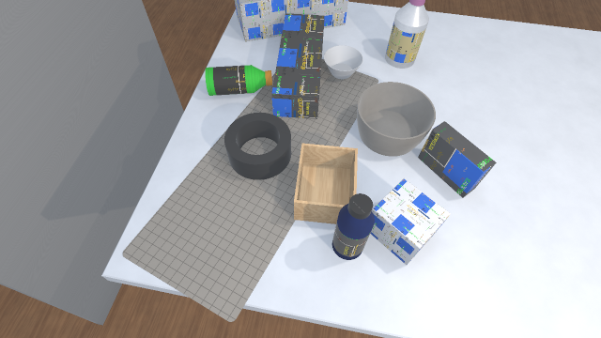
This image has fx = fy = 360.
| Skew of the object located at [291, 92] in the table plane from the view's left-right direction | 86° |
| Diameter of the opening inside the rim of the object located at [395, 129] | 13 centimeters |
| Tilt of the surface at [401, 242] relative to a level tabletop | 90° |
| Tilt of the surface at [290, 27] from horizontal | 0° |
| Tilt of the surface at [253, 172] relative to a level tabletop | 90° |
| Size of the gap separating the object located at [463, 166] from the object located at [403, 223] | 9 centimeters |
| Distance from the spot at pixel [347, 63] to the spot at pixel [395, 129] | 20 centimeters |
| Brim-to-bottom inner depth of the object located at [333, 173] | 6 centimeters |
